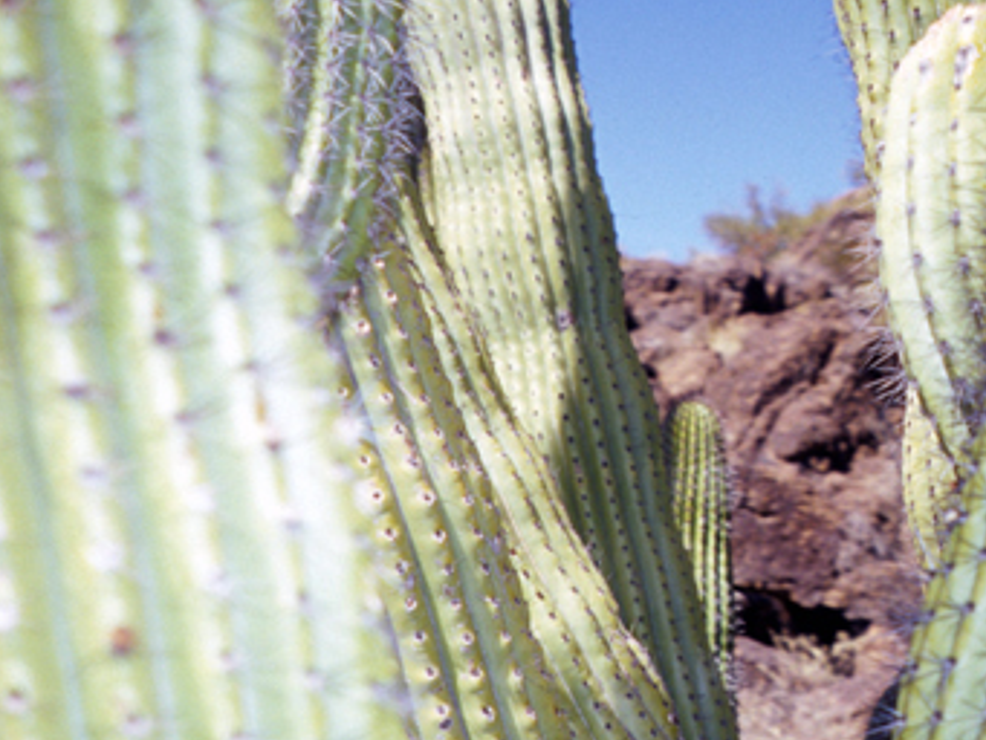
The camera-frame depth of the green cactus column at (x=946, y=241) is 139.5 cm.
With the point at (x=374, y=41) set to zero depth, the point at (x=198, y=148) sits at -36.6 cm.
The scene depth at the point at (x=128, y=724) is 80.1 cm.
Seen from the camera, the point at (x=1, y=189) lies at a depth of 79.2 cm.
